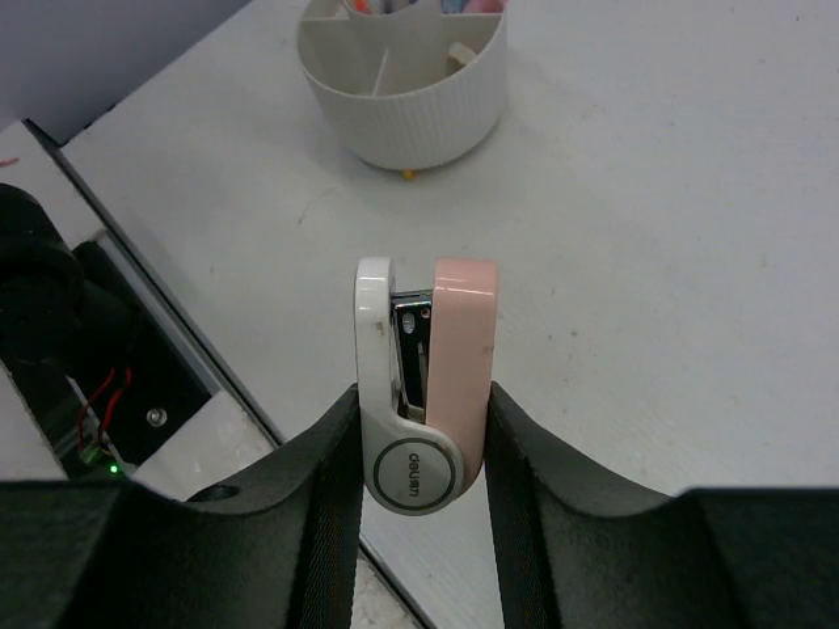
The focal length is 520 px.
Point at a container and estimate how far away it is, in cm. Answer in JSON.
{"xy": [408, 98], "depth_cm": 32.6}
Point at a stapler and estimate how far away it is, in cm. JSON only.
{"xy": [428, 375], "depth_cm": 12.6}
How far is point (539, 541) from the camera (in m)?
0.069
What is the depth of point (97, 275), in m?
0.419
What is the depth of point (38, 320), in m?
0.295
